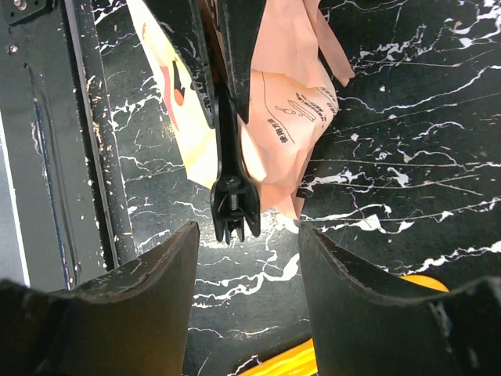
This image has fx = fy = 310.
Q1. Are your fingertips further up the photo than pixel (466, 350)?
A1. yes

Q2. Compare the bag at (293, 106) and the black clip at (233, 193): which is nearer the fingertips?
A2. the black clip

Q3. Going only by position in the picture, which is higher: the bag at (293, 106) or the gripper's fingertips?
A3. the bag at (293, 106)

